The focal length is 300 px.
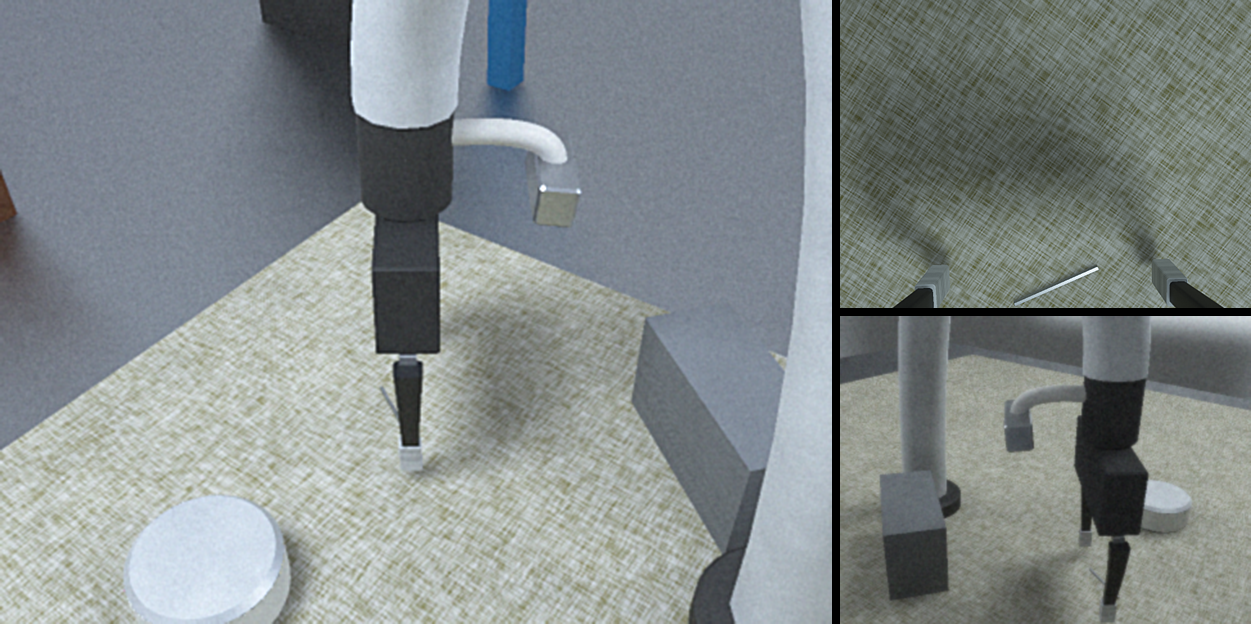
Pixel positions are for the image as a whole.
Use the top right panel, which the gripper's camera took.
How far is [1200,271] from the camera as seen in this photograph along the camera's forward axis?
17.2 cm

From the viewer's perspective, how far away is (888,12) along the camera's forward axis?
0.504 ft

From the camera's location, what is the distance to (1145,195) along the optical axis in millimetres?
167

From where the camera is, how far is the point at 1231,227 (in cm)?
17.0

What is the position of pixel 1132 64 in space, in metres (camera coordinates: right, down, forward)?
(0.045, -0.047, 0.159)

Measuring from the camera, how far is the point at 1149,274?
0.172m

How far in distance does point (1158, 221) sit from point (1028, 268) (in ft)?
0.253

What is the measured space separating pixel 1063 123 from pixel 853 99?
0.111 metres

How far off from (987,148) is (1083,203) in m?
0.060

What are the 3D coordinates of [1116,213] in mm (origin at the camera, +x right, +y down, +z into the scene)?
(39, 33, 168)

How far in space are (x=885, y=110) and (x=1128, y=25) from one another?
134 mm

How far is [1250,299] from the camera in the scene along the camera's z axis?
0.175 m

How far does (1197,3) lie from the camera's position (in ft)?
0.511

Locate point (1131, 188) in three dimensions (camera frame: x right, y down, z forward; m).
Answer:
(0.047, 0.019, 0.166)

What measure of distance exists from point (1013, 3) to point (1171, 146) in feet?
0.366

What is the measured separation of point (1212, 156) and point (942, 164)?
14.6 cm

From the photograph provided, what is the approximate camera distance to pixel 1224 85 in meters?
0.161

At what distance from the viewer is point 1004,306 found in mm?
173
